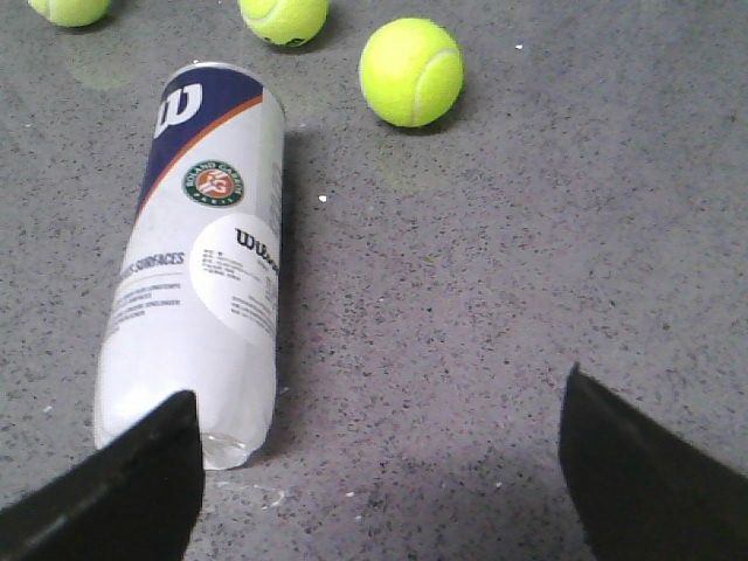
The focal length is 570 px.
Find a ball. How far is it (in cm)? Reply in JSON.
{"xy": [411, 70], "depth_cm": 34.7}
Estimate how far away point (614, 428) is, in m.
0.092
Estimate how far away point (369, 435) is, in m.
0.270
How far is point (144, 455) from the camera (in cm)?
8.9
